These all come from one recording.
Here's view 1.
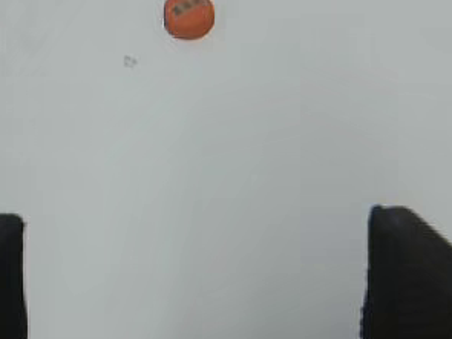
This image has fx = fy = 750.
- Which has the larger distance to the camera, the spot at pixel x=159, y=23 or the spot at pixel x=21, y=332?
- the spot at pixel x=159, y=23
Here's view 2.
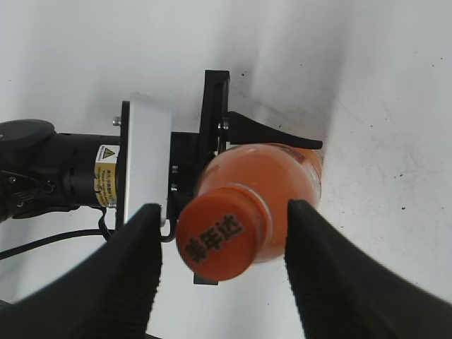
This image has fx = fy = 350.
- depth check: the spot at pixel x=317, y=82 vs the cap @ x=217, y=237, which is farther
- the spot at pixel x=317, y=82
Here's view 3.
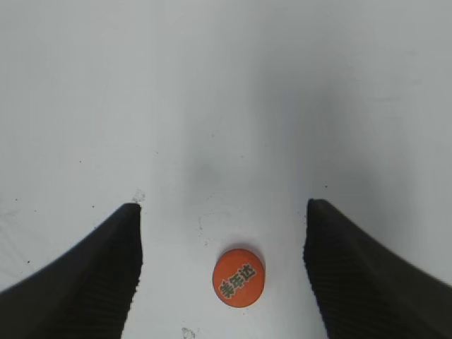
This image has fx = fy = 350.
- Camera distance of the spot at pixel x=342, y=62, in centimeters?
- around 19.2 cm
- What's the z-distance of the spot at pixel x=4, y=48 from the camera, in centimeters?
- around 22.0 cm
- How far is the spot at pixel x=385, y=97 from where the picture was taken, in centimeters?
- around 18.7 cm
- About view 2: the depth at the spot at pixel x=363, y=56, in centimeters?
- around 31.7 cm
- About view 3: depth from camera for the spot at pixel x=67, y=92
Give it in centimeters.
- around 21.2 cm
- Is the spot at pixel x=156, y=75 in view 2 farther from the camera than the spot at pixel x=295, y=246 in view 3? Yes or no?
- yes
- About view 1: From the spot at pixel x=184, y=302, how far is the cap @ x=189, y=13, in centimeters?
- around 15.9 cm
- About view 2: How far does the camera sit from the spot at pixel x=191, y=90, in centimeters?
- around 36.2 cm
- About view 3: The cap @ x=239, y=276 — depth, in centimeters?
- around 17.3 cm
